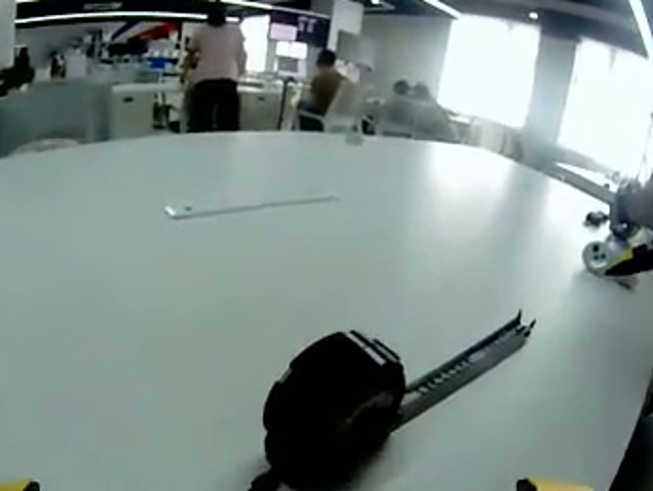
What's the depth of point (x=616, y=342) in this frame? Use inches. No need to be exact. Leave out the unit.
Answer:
17
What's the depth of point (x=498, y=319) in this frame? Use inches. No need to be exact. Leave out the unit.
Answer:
17
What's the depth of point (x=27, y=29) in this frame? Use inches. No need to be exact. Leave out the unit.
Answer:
161
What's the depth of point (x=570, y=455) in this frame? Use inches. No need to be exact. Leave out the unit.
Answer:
10
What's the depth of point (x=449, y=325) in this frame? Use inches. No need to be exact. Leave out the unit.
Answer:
16
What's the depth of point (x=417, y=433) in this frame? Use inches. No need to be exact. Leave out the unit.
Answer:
10
